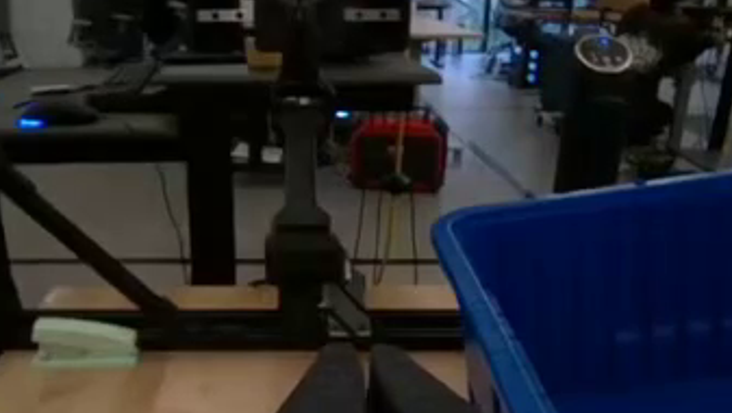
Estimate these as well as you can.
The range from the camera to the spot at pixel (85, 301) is 88.4 centimetres.
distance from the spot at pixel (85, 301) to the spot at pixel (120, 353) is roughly 15.8 centimetres
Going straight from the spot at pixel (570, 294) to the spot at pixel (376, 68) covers 64.4 centimetres.
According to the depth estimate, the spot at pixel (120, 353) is 76.2 centimetres from the camera.
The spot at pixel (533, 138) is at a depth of 498.5 centimetres.
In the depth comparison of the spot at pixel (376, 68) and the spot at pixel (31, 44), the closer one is the spot at pixel (376, 68).
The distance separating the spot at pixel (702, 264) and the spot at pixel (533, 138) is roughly 444.0 centimetres.
